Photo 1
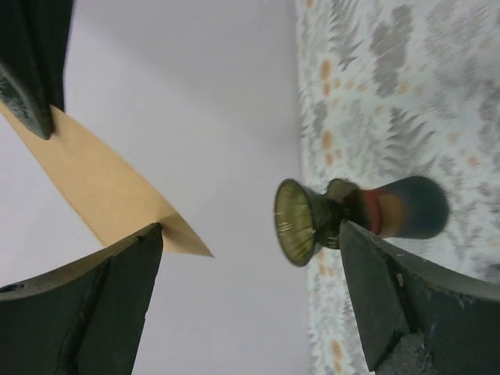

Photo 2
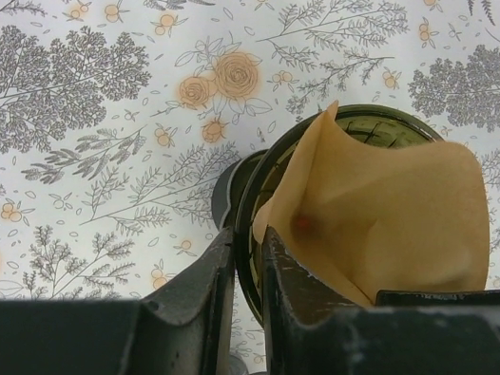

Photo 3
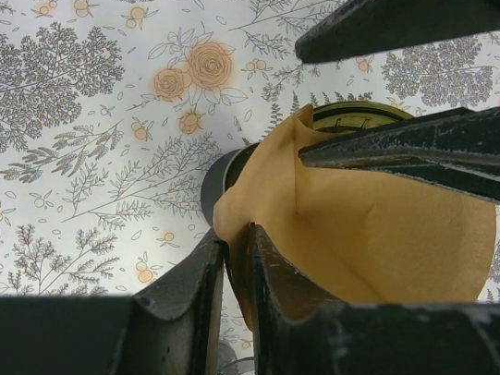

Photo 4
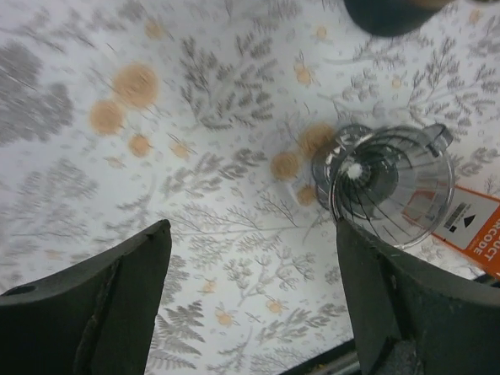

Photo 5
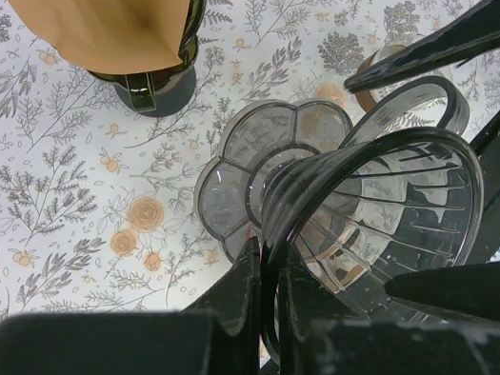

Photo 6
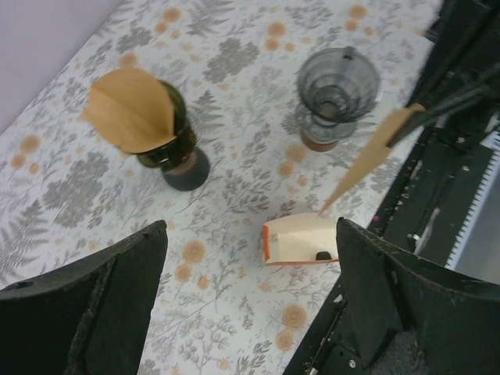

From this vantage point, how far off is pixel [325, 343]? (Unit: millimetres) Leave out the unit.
492
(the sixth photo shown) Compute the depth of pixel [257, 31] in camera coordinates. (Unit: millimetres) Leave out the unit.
661
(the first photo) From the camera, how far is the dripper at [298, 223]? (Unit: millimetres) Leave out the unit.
412
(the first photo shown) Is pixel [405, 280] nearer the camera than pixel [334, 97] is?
yes
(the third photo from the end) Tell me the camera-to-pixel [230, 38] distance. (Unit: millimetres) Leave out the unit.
301
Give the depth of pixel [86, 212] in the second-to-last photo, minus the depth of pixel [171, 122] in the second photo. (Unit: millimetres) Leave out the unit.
93
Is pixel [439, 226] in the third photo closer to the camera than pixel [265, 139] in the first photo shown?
yes
